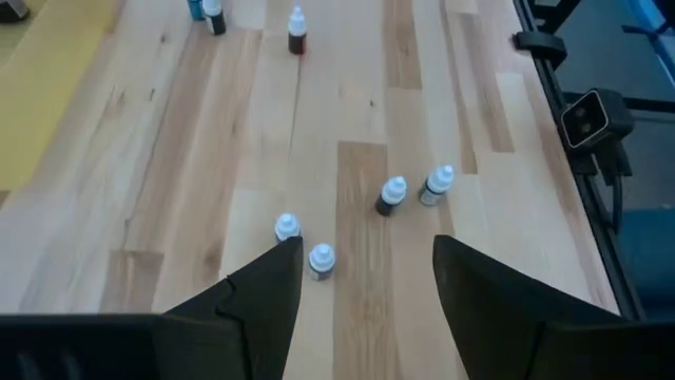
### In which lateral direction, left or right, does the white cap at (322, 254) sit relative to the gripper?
Left

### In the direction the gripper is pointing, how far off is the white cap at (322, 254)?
4.2 in

